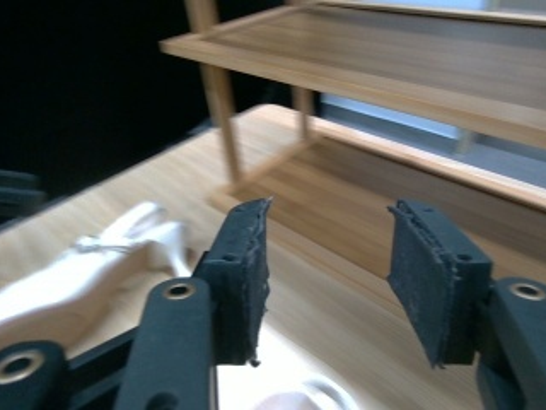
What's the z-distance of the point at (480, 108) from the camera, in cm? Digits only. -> 21
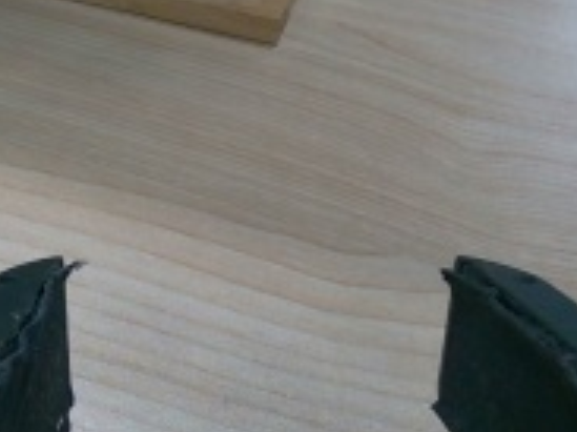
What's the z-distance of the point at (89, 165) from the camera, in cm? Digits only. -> 18
